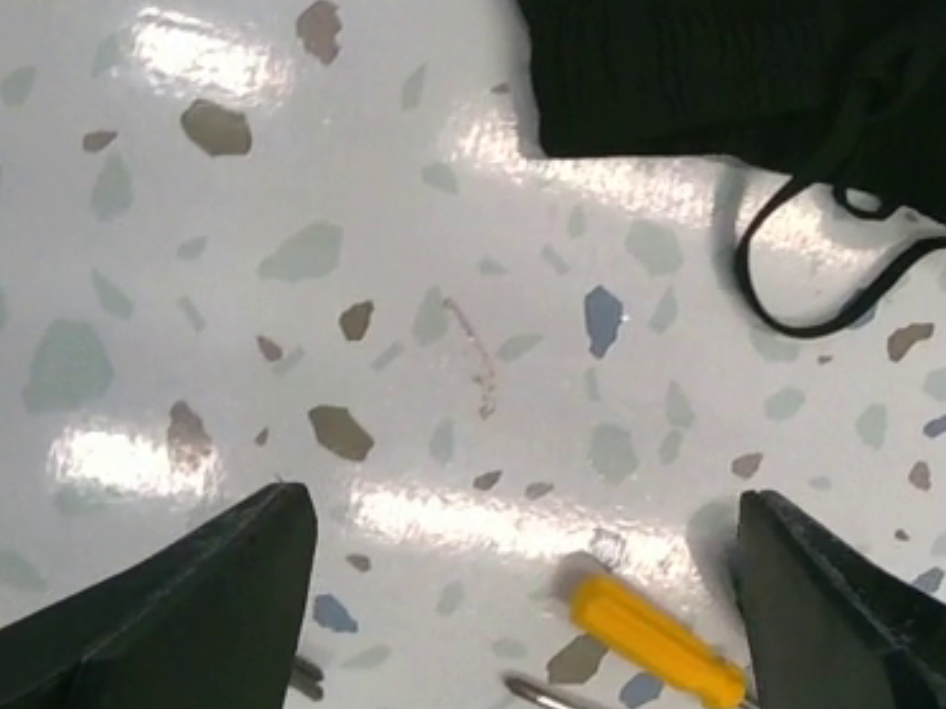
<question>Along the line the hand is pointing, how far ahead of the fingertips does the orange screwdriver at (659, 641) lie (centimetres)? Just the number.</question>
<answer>5.5</answer>
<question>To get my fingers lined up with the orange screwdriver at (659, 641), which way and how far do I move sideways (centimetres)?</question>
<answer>3.4 right</answer>
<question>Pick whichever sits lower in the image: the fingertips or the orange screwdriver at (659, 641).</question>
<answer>the orange screwdriver at (659, 641)</answer>
